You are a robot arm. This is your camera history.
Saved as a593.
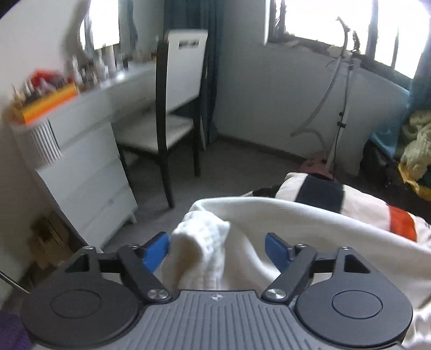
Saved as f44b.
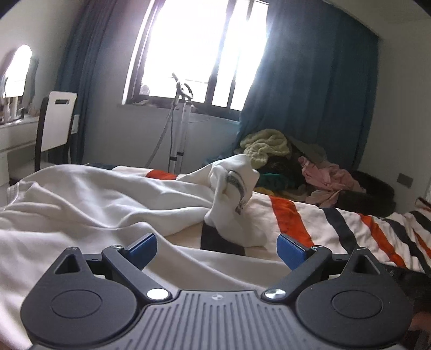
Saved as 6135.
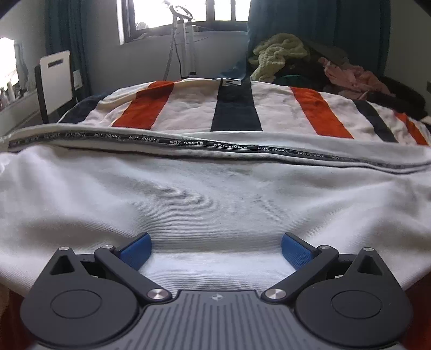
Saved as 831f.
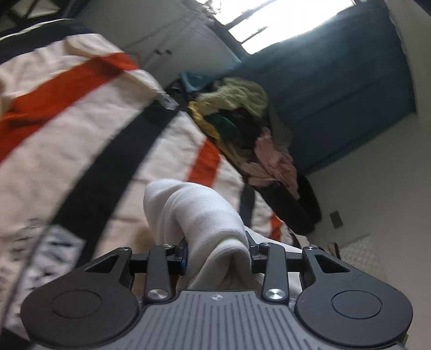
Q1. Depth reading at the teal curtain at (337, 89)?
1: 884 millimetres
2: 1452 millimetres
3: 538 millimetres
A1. 2

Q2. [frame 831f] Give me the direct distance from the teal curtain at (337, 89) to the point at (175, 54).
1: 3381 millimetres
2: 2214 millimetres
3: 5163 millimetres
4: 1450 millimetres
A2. 4

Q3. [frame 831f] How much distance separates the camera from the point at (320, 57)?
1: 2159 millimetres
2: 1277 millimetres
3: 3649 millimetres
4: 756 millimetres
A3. 2

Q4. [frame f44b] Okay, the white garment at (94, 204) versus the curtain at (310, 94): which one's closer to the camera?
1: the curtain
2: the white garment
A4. 2

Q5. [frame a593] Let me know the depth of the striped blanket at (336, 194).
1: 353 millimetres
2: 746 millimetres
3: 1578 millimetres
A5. 1

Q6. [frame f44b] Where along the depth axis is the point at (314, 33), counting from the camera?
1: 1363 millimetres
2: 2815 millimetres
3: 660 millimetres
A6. 1

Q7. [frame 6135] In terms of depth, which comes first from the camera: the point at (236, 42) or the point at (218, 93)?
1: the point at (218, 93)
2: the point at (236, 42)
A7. 1

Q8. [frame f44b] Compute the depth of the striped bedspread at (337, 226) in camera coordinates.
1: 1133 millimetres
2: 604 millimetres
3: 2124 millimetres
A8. 2

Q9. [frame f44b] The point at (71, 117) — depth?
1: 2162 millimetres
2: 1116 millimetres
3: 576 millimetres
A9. 2

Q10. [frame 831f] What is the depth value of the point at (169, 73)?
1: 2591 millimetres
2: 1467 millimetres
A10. 2

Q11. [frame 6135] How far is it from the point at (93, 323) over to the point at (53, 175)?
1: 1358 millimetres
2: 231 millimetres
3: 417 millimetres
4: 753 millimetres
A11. 2

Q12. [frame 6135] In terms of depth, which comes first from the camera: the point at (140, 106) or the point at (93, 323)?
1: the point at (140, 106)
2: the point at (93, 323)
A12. 2

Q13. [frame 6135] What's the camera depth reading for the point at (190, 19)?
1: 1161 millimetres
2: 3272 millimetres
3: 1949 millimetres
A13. 1

